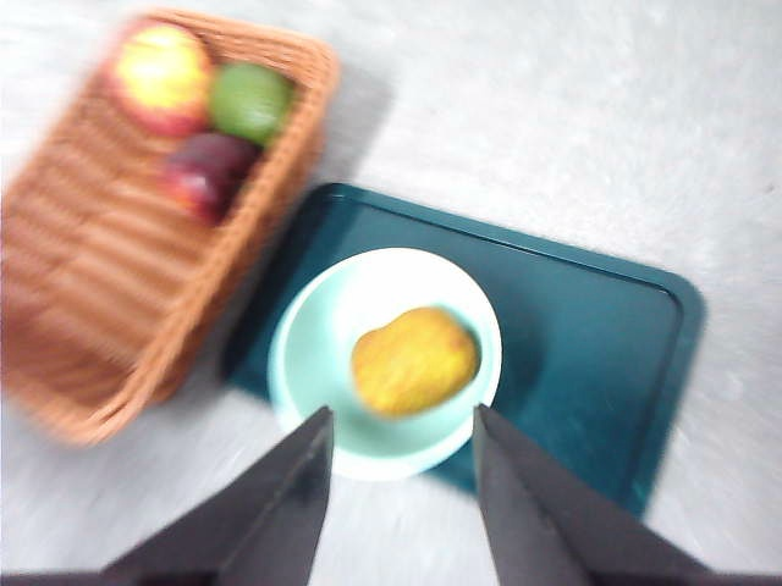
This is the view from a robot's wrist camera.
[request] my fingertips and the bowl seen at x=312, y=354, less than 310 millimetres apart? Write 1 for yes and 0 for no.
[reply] 1
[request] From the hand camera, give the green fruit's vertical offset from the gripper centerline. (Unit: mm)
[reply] 56 millimetres up
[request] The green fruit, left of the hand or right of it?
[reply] left
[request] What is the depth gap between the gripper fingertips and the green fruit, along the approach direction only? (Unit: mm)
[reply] roughly 274 millimetres
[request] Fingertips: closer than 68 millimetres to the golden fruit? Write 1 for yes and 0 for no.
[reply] 0
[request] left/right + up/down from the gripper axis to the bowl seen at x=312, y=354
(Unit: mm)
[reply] 51 millimetres left, 75 millimetres down
